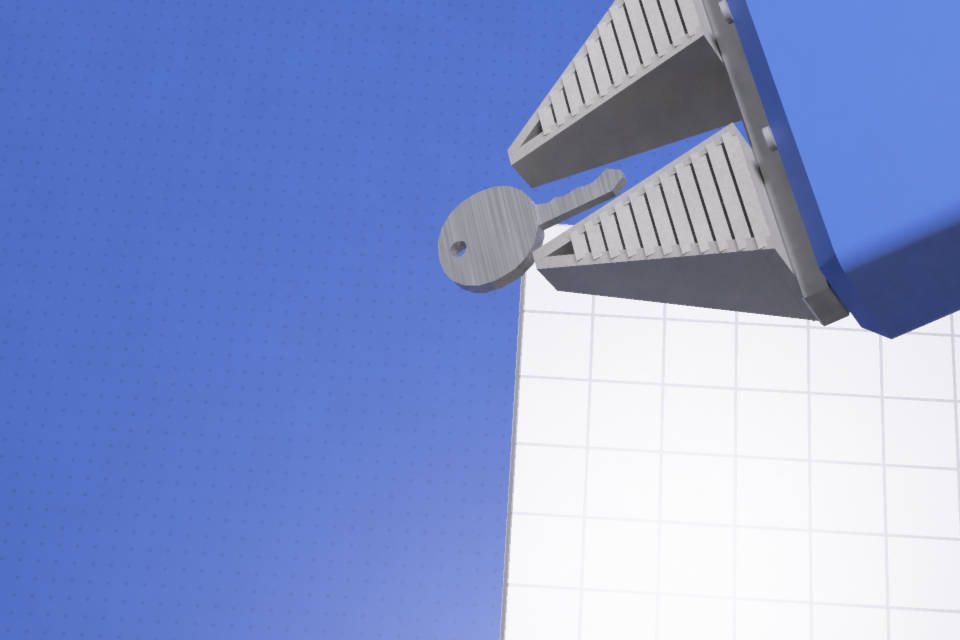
Question: Relative to the spot at 621,7, how far back does the spot at 464,395 sit (mm)? Return JSON.
Answer: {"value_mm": 1084}

Question: I want the one farther from the camera, the spot at 284,261 or the spot at 587,86. Return JSON.
Answer: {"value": "spot at 284,261"}

Question: Checking: how far is the key near 509,230 from the spot at 587,86 (mm)? Return JSON.
Answer: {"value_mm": 34}

Question: Say the depth of the key near 509,230. [mm] Return JSON.
Answer: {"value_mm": 421}

